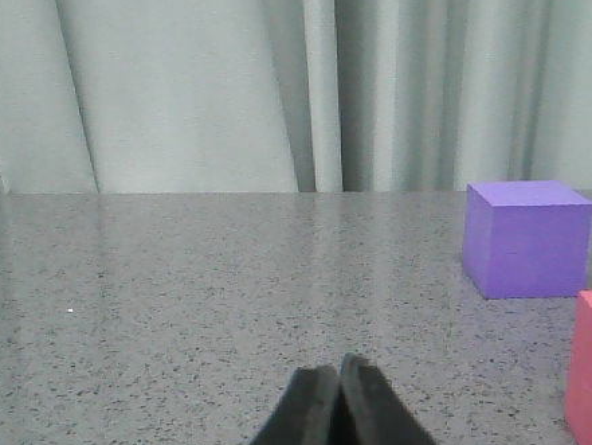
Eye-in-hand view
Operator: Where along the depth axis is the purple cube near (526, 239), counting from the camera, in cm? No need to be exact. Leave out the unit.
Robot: 39
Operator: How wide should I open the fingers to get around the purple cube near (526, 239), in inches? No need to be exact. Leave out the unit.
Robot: 3
